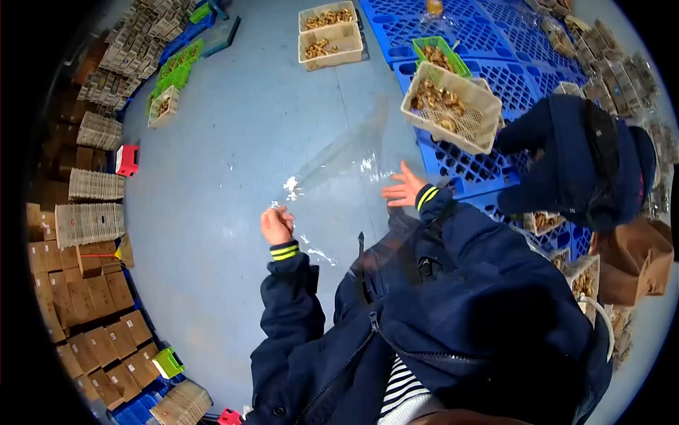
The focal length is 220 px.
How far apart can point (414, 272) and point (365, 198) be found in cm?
92.4

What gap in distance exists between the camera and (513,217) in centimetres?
118.0

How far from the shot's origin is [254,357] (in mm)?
309

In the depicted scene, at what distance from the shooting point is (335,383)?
162 millimetres

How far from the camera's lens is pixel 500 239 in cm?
34.0

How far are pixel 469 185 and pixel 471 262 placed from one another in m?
0.987

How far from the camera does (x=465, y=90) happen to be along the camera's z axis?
0.881 meters

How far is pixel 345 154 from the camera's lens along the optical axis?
1.377 m

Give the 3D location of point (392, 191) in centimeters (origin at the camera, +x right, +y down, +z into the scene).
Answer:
(9.9, -5.6, 58.4)

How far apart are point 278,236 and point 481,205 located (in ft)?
3.909

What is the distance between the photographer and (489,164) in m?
1.172

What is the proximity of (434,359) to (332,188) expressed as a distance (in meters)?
1.299

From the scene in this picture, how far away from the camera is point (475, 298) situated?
0.195 meters

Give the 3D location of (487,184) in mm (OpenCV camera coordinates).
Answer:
(814, -172, 1155)

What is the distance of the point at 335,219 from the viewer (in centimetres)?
137.4

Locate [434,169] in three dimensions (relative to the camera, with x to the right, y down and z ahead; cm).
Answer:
(46.4, -25.0, 119.9)

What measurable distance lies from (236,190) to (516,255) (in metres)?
1.646

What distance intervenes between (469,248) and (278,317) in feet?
1.302
